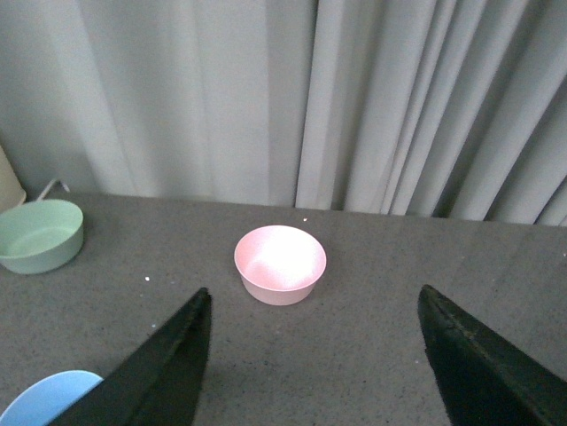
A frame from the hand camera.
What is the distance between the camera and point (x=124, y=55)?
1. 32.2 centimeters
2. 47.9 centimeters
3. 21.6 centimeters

2

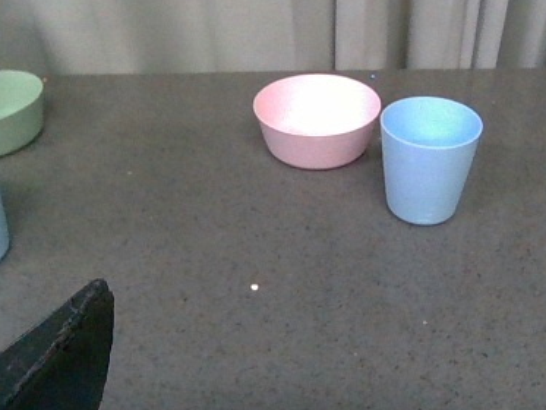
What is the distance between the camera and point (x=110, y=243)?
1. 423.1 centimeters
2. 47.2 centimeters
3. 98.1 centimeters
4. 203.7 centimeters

2

